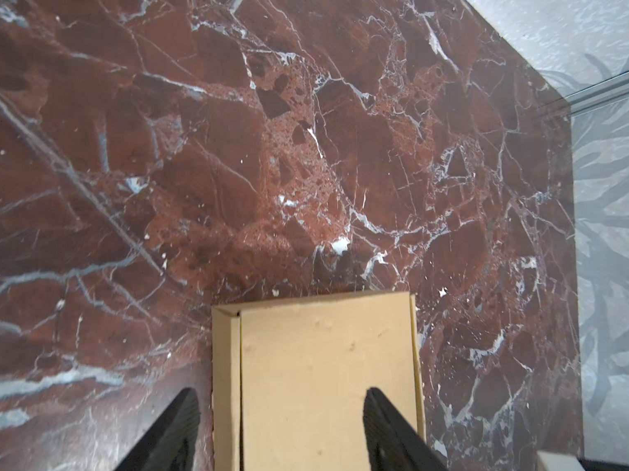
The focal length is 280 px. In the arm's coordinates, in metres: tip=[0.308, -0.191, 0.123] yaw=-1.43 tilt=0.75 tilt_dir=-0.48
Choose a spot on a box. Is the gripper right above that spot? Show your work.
Box: pixel (315, 386)
Going straight down, the gripper lands at: (200, 343)
Offset right in the image ≈ 0.060 m
Offset up in the image ≈ -0.022 m
Image right, in the arm's axes = (cos(yaw), sin(yaw)) = (cos(-1.43), sin(-1.43)) = (0.140, -0.990)
Image up, in the arm's axes = (-sin(yaw), cos(yaw)) = (0.990, 0.140)
Move = offset right × image right + offset up × image up = 0.060 × (0.140, -0.990) + (-0.022) × (0.990, 0.140) = (-0.013, -0.062) m
Target = tip + move = (0.308, -0.191) + (-0.013, -0.062) = (0.295, -0.253) m
Distance to move = √((-0.013)² + (-0.062)²) = 0.063 m
Lined up (within 0.02 m)? 0.063 ≥ 0.02, so no
